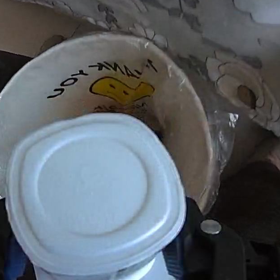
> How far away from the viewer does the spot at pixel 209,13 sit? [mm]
134 mm
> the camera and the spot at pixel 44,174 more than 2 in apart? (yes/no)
yes
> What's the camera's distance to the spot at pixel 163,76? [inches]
11.4 in
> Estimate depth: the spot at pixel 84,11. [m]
0.272 m
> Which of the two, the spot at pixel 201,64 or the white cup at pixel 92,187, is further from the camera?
the spot at pixel 201,64
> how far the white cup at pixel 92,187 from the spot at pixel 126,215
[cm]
1.2 cm
